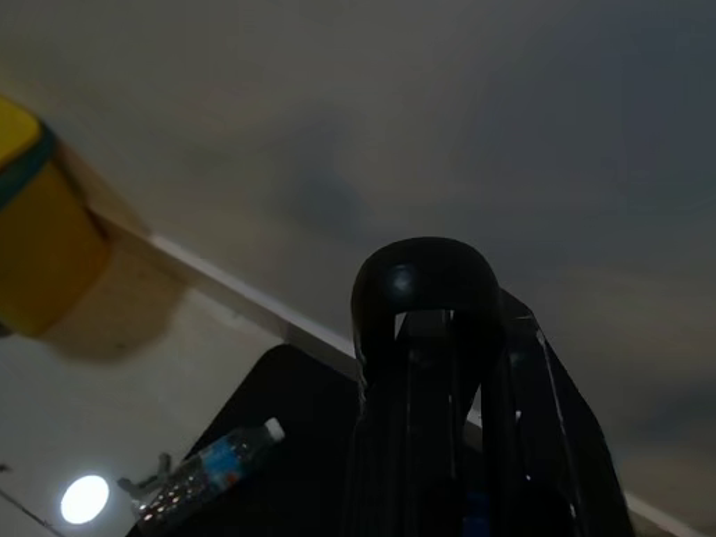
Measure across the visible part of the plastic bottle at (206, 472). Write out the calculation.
Real size ≈ 5.6 cm
Opposite edges: (194, 454), (221, 493)
Size in the image = √((221 - 194)² + (493 - 454)²) = 47 px
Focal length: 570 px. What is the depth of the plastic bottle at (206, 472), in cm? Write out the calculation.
Distance from the camera = focal length · real size / size in the image = 570 · 5.6 / 47 = 67.9 cm
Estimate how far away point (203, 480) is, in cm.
65.0
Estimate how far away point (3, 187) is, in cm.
61.8
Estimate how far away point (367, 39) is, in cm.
33.3
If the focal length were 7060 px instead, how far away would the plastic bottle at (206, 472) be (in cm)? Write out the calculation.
Distance from the camera = focal length · real size / size in the image = 7060 · 5.6 / 47 = 841.2 cm
